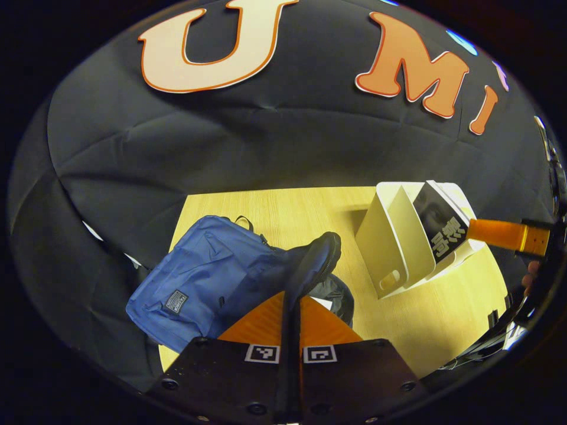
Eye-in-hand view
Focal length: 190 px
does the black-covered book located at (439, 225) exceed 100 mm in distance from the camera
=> yes
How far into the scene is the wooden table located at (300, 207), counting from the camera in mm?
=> 577 mm
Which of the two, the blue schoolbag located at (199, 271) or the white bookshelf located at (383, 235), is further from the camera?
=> the white bookshelf
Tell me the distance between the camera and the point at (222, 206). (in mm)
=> 569 mm
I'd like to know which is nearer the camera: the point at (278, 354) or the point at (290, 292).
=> the point at (278, 354)
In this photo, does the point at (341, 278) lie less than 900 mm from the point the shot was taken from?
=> yes
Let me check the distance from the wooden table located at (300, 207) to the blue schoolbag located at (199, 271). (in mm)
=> 367 mm
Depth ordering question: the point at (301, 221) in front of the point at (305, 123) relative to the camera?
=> no
